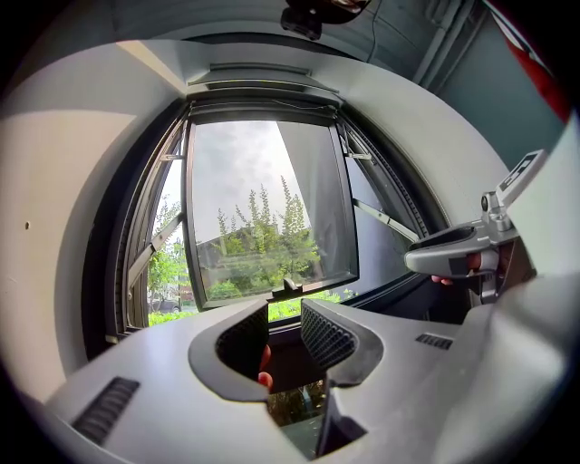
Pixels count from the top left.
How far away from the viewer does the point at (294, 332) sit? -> 14.2 cm
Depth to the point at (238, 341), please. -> 6.5 cm
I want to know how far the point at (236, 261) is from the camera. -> 49.2 cm
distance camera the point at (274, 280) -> 52.8 cm
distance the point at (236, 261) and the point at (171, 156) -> 43.1 cm
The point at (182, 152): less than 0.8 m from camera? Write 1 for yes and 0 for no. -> 1
